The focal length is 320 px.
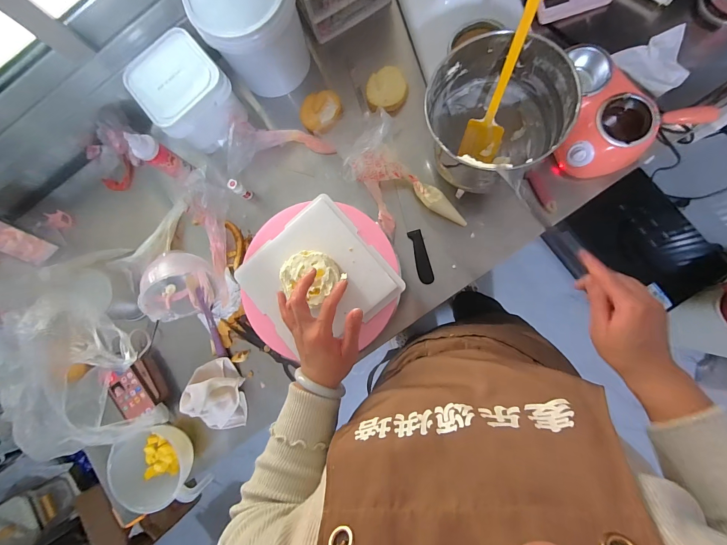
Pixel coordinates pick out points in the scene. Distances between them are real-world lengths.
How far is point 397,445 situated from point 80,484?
5.845 feet

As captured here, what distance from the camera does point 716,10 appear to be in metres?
0.627

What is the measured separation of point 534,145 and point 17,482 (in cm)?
217.8

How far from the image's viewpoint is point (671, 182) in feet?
3.269

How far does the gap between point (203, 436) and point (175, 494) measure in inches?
4.57

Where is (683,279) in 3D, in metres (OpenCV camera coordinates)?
(1.148, 0.025, 1.147)

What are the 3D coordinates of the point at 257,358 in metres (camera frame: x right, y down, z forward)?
(-0.237, 0.192, 0.721)

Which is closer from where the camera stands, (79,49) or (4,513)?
(79,49)

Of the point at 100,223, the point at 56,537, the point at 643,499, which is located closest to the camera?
the point at 643,499

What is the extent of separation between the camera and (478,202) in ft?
2.278

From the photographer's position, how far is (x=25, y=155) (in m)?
0.762

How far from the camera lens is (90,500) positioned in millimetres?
1365

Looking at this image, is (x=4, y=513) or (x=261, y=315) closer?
(x=261, y=315)

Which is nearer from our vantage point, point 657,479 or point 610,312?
point 657,479

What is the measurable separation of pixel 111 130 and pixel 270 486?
2.750 ft

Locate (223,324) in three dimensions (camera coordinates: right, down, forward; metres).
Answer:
(-0.313, 0.116, 0.720)

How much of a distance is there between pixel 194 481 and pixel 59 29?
0.913 m

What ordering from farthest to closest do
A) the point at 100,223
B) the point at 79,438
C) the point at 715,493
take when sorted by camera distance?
the point at 100,223 > the point at 79,438 > the point at 715,493

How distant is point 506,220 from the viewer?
2.106 feet

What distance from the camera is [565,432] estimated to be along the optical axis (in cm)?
27.2

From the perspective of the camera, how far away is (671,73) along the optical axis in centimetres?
61.6

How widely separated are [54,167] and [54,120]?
132 millimetres

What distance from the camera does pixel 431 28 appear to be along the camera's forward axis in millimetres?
702
